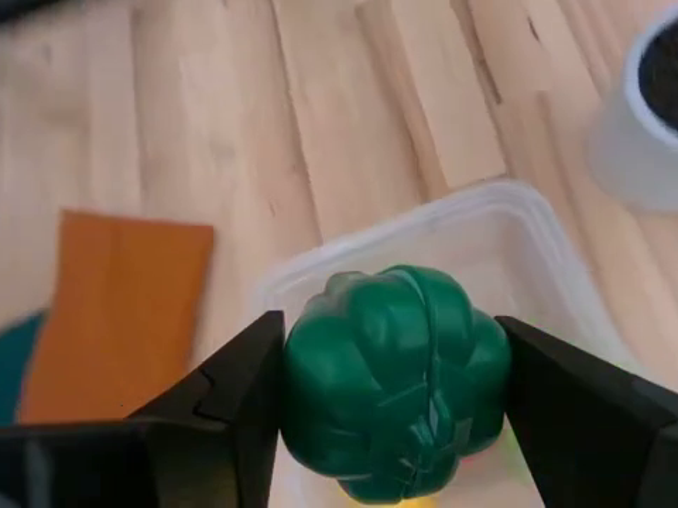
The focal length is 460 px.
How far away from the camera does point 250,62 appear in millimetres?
382

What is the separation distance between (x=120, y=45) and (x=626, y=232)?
443 millimetres

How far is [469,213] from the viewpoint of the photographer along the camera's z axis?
0.237m

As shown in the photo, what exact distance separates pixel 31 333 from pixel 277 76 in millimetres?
272

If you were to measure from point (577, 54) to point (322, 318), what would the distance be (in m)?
0.321

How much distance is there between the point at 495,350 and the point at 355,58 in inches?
12.65

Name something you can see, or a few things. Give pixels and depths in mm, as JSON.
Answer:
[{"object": "dark green pepper", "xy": [394, 380], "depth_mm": 78}]

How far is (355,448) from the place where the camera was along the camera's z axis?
78 millimetres

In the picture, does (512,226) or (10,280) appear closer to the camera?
(512,226)

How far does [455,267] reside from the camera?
29.1 cm

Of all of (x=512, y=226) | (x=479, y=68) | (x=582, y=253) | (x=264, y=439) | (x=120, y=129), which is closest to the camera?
(x=264, y=439)

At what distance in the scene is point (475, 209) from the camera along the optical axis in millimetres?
235

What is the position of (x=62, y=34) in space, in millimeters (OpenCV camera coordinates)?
(-268, -213, 448)

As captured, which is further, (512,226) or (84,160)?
(84,160)

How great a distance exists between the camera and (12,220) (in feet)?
1.304

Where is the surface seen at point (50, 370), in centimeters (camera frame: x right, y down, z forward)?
(-20.0, 8.1, 31.8)

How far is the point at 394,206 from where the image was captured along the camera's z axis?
1.039ft

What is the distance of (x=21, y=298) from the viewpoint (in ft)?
1.219
